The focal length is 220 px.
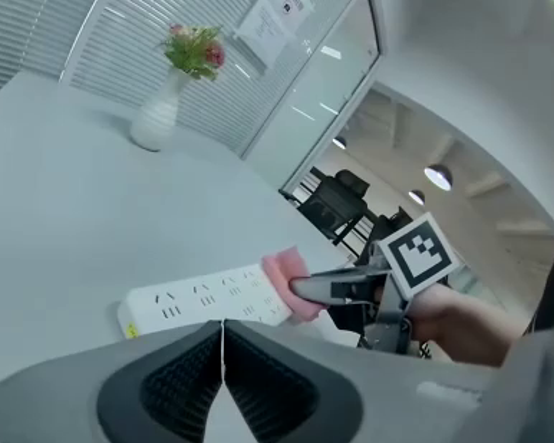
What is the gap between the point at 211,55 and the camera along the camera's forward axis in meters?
0.385

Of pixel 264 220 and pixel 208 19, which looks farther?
pixel 208 19

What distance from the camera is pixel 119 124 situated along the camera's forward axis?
0.457m

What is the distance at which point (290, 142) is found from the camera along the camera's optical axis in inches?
72.81

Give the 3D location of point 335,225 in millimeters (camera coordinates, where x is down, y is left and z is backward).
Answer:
(42, -561, -2115)

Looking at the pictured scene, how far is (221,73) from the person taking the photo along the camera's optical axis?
900 mm

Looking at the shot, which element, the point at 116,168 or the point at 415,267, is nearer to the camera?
the point at 415,267

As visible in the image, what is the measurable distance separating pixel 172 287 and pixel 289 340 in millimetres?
128

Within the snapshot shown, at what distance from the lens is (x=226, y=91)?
0.988 metres

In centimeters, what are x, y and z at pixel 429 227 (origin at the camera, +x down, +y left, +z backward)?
(0.7, -16.2, -21.6)

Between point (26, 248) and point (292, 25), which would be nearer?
point (26, 248)

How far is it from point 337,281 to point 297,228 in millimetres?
455

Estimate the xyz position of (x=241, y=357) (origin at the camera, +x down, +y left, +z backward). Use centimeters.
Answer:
(6.1, 1.3, -8.7)

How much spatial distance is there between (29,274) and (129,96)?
33.53 inches

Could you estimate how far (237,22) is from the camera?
2.493 ft

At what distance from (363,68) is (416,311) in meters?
2.490

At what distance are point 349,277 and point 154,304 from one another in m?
0.206

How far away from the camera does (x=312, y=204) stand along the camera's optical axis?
222.4 centimetres

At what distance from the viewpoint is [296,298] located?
0.954 ft

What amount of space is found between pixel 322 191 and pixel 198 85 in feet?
5.269

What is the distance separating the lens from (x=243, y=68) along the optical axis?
96.5 cm

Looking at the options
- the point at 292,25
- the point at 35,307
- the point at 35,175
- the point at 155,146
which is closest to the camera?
the point at 35,307

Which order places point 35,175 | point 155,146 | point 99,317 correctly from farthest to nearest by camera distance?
point 155,146, point 35,175, point 99,317
